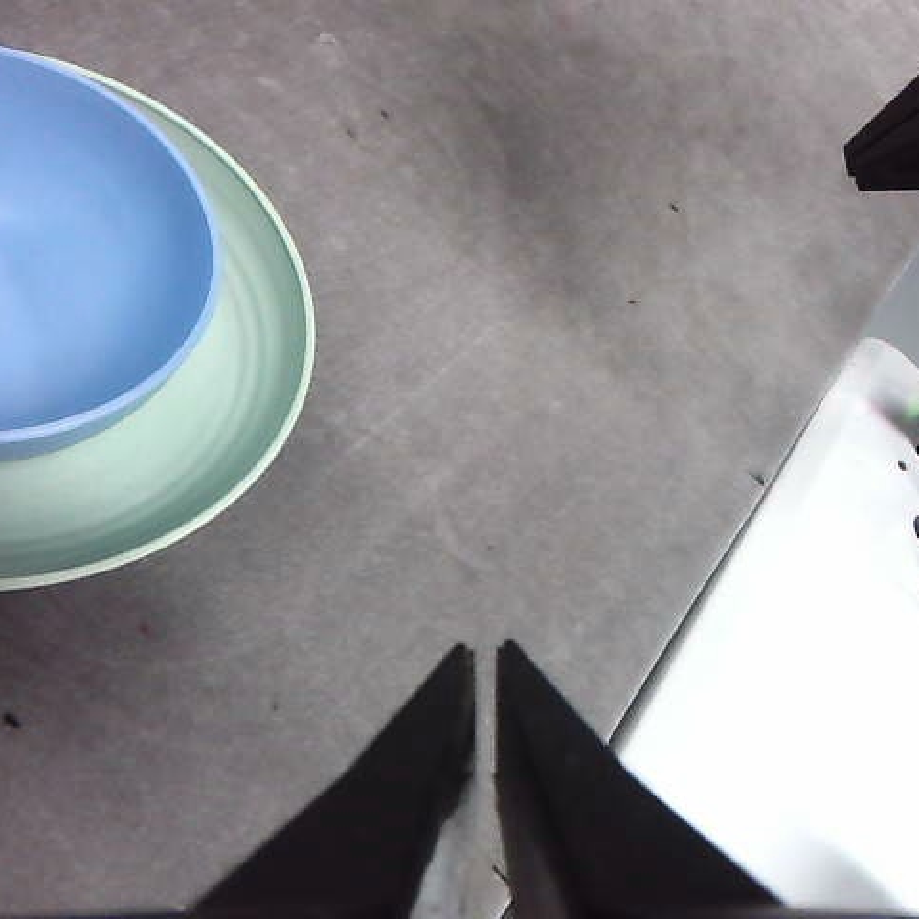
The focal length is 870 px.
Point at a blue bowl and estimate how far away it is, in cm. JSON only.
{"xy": [41, 263], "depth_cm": 28.5}
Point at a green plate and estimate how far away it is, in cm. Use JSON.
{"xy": [87, 508], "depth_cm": 25.8}
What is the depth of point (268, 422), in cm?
28.2
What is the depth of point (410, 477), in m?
0.338
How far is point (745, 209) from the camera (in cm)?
50.7
